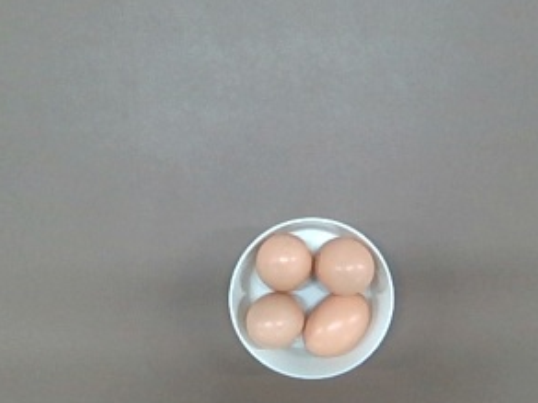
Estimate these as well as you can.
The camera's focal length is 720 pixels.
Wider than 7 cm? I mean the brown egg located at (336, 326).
no
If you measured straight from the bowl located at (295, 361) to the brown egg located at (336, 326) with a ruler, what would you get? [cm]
4.6 cm
